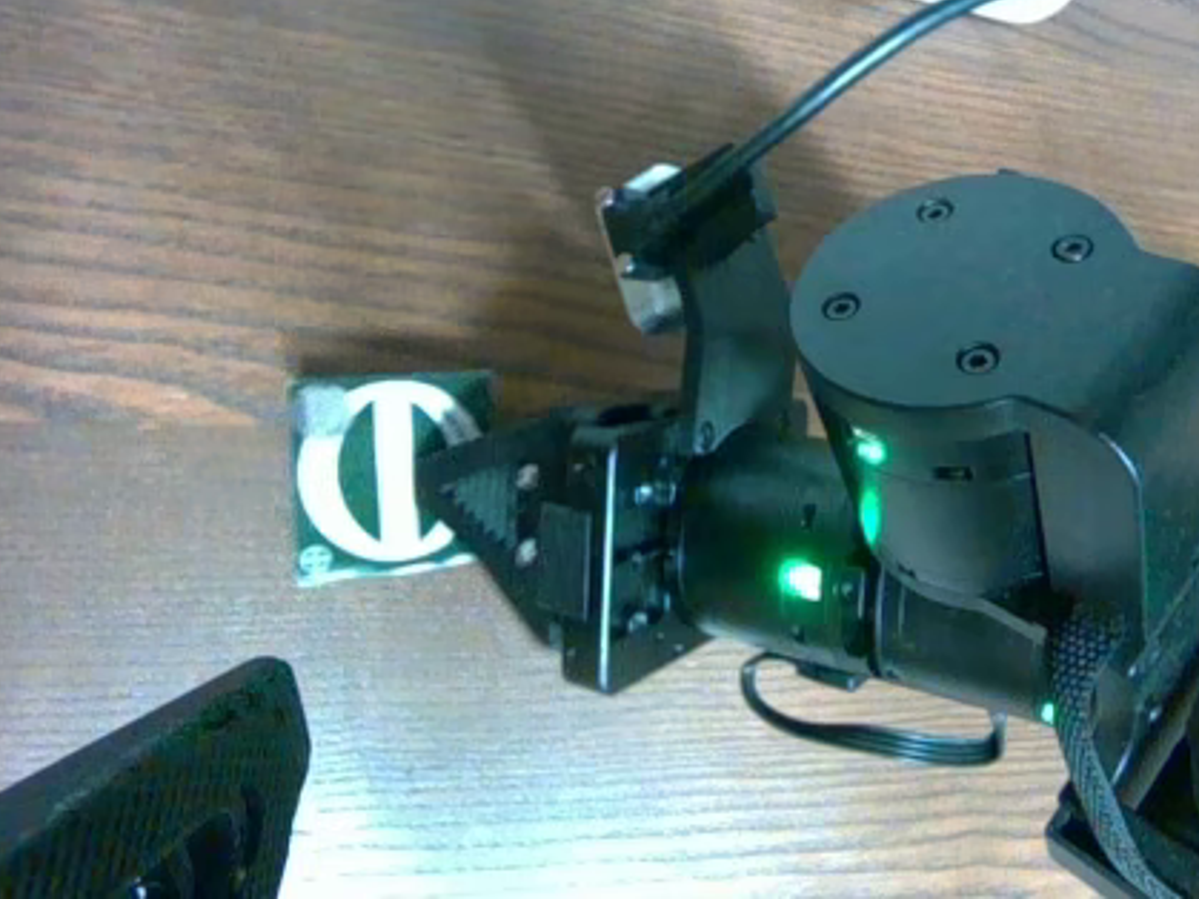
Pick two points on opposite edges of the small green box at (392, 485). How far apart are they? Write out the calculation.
Real span ≈ 6.2 cm
Edges: (390, 377), (395, 575)
Span in pixels = sqrt((395 - 390)^2 + (575 - 377)^2) = 198 px
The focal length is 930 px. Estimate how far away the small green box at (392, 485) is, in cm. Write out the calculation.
Depth = focal length * real span / span in pixels = 930 * 6.2 / 198 = 29.1 cm
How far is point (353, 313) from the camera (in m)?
0.32
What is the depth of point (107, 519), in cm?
28.3
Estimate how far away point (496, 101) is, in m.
0.35
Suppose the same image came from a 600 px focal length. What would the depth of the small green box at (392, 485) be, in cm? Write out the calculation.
Depth = focal length * real span / span in pixels = 600 * 6.2 / 198 = 18.8 cm
